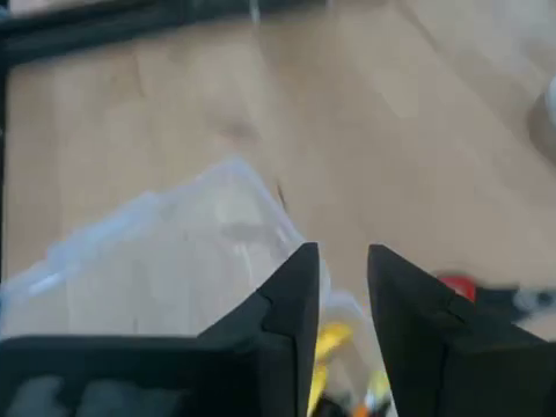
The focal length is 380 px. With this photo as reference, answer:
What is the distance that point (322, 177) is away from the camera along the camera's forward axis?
33.8 cm

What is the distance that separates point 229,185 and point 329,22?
0.281 metres

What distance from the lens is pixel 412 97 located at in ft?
1.284

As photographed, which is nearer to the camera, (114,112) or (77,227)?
(77,227)

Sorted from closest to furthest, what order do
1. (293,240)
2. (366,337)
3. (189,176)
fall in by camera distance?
(366,337)
(293,240)
(189,176)

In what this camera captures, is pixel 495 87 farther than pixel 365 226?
Yes

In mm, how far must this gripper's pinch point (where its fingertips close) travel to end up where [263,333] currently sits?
52

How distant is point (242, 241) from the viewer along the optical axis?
30.8 centimetres

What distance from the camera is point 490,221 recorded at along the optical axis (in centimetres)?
30.1

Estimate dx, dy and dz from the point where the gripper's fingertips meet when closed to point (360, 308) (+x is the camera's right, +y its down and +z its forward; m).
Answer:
(0.042, 0.055, 0.161)

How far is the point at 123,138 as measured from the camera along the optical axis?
383 mm

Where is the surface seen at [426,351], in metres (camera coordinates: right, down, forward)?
(0.027, 0.026, 0.065)

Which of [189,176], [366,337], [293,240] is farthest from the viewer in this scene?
[189,176]

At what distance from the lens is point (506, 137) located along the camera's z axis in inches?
13.88

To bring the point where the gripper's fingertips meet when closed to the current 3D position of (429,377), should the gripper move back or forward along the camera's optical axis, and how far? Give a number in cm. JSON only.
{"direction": "back", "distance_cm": 4.4}

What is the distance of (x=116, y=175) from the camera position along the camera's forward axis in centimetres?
35.7

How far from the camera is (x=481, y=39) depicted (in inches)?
17.34

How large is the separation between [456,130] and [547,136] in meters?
0.080

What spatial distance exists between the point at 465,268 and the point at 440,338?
9.94 inches

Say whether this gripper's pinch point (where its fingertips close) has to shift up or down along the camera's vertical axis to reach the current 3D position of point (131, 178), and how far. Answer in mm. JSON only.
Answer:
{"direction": "up", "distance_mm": 46}

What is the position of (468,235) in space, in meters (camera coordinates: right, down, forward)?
(0.157, 0.022, 0.296)

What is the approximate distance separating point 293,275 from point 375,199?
25.1 cm

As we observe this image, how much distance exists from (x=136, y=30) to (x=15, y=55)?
0.135 m

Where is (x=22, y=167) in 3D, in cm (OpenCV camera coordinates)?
(-24.1, -3.9, 37.2)

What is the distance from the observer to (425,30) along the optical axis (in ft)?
1.499

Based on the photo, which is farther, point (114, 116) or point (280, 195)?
point (114, 116)

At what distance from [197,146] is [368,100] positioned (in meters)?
0.185
